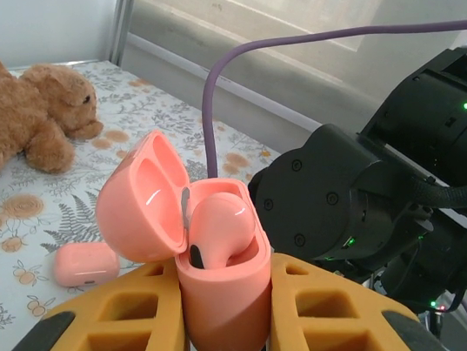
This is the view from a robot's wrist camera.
Vertical direction in the photo, the teddy bear to the pink case at (82, 263): down.
In image terms, the vertical direction the salmon-pink charging case at (129, 198) must move to reach the pink case at (82, 263) is down.
To reach the teddy bear, the pink case at (82, 263) would have to move horizontally in the image, toward the left.
Pushing the teddy bear to the salmon-pink charging case at (129, 198) moves it, in depth from the camera, closer
Centring the salmon-pink charging case at (129, 198) horizontally in the photo means moving it to the right.
Pushing the pink case at (82, 263) to the salmon-pink charging case at (129, 198) moves it, in depth from the camera, closer
